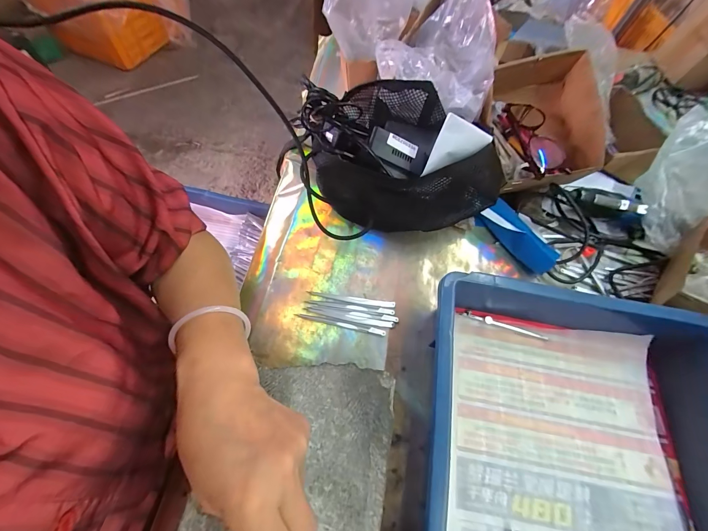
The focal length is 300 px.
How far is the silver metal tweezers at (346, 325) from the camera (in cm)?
35.7
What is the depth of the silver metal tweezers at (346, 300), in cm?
36.9
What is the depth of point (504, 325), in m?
0.354
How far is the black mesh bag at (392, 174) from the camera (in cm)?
39.4
